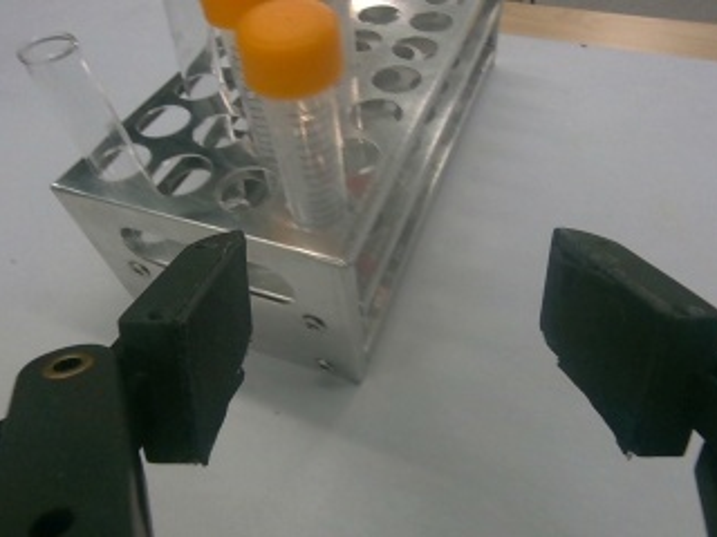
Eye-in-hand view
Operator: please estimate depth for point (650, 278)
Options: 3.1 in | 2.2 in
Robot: 3.1 in
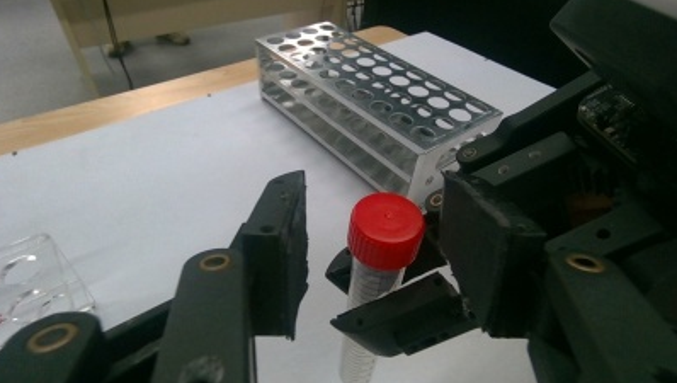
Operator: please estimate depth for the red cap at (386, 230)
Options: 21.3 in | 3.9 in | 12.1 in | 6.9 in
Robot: 3.9 in
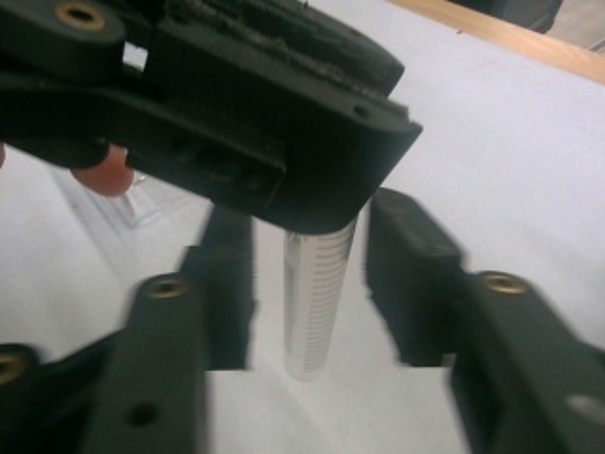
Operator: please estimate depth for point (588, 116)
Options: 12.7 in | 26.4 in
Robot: 12.7 in
